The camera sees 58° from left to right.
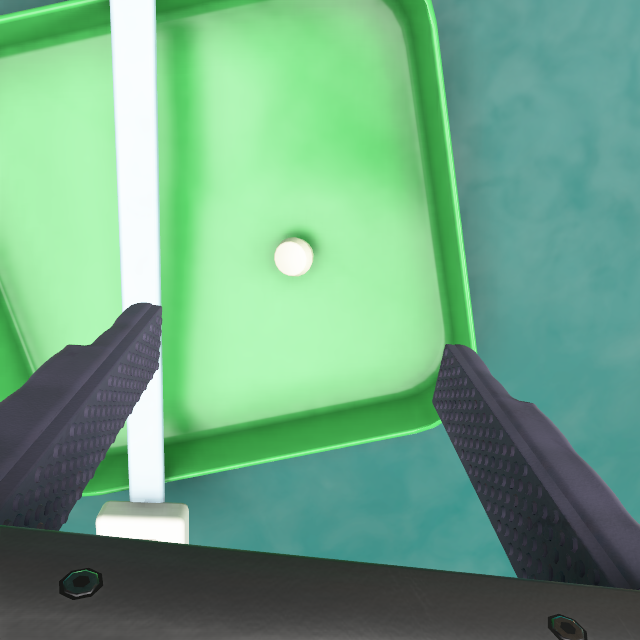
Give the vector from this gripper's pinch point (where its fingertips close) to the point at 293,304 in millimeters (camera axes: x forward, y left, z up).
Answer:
(184, 12, 23)

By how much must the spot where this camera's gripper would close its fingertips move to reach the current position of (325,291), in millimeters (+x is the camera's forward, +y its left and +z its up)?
(182, -10, 32)

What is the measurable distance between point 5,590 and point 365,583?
42mm

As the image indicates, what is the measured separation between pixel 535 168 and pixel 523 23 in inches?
3.43

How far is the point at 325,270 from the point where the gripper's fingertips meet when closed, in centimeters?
18.4

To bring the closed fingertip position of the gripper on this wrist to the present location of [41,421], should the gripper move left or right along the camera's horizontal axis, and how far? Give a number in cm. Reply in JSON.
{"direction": "left", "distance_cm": 5.0}

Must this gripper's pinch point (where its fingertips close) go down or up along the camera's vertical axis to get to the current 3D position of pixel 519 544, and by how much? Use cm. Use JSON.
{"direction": "down", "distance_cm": 3.8}

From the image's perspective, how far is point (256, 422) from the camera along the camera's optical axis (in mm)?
416

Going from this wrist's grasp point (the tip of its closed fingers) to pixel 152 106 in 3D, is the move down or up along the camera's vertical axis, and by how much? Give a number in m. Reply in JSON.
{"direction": "up", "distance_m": 0.123}

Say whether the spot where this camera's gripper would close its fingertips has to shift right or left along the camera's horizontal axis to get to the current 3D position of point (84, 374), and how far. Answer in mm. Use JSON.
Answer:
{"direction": "left", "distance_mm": 50}

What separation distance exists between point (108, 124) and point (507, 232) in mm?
266

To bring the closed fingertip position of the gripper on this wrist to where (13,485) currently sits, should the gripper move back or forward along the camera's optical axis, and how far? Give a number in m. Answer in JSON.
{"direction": "back", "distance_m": 0.110}

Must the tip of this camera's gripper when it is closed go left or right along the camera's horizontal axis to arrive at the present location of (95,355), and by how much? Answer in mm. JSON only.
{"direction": "left", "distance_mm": 52}

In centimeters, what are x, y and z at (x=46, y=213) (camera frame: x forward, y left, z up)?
(36.7, 17.5, 6.8)

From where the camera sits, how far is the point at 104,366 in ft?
0.482

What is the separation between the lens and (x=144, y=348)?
7.00 inches

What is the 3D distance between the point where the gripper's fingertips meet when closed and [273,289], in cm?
18.5

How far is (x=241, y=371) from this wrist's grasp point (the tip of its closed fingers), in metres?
0.205

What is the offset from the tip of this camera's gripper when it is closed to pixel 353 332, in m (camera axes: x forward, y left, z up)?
(0.192, -0.030, 0.004)

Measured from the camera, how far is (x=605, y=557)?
103 mm
